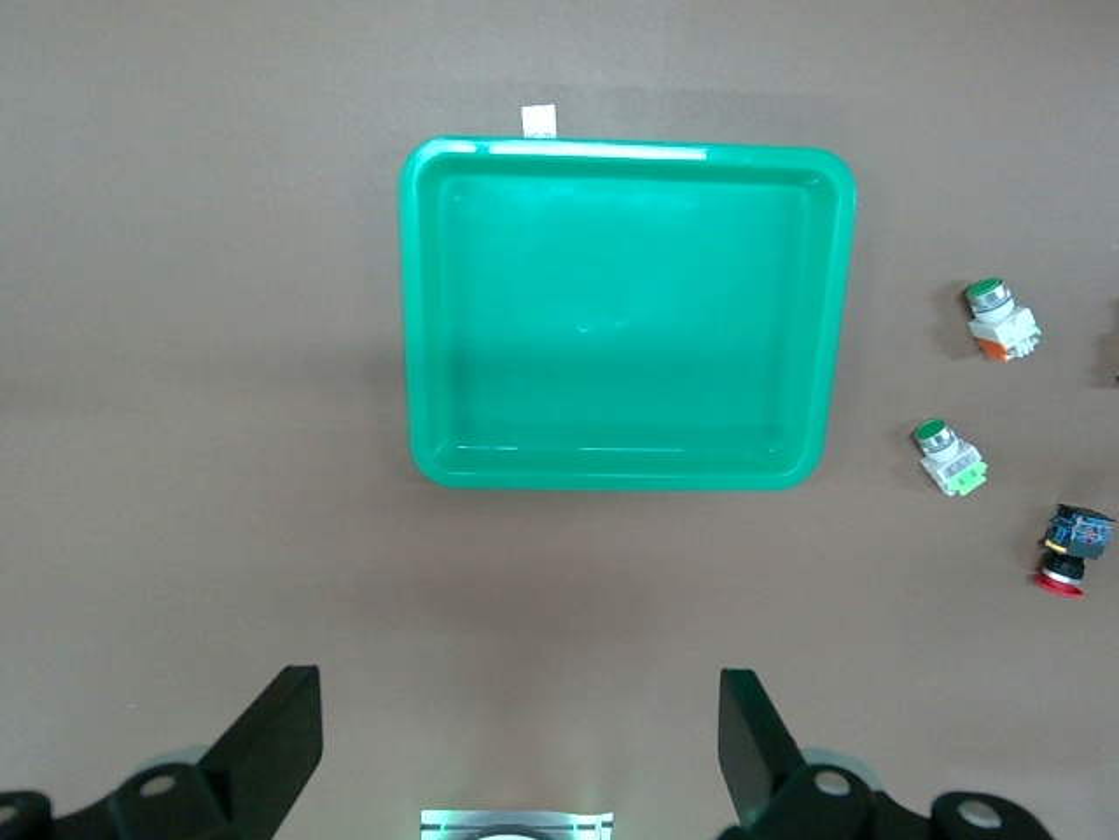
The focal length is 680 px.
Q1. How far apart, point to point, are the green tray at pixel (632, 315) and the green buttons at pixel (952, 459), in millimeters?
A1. About 295 millimeters, straight-line.

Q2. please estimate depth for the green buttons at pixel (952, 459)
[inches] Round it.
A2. It's 22 inches away.

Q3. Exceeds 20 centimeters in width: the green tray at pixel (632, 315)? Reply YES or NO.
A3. YES

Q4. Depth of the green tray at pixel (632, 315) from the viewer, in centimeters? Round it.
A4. About 54 centimeters from the camera.

